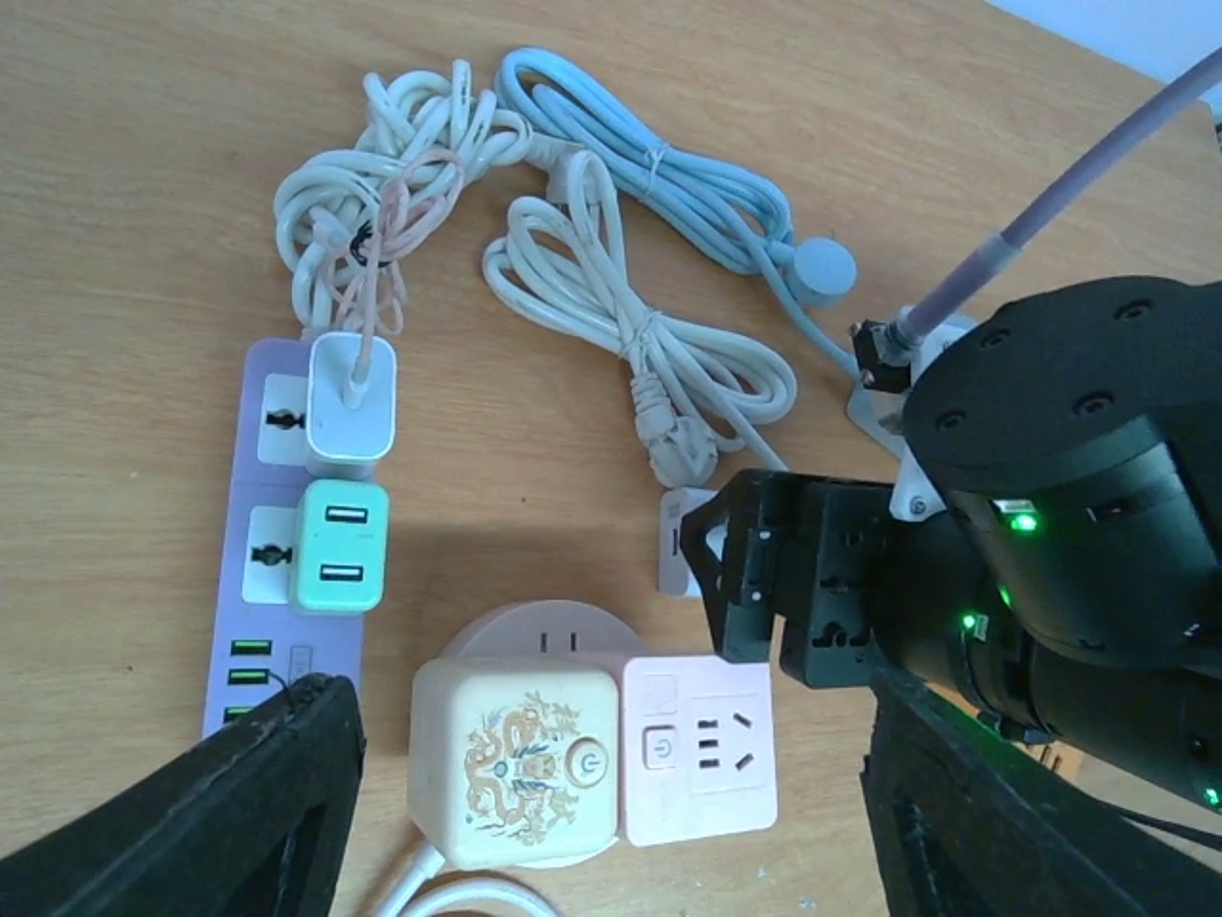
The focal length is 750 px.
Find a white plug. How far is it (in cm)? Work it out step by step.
Location: (350, 440)
Endpoints: (308, 402), (396, 408)
Size in pixels = √((396 - 308)² + (408 - 402)²) = 88 px
Real size ≈ 2.7 cm
Depth = focal length × real size / size in pixels = 750 × 2.7 / 88 = 23.0 cm
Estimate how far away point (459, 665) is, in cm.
23.2
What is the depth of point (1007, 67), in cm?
57.5
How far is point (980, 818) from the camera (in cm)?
6.5
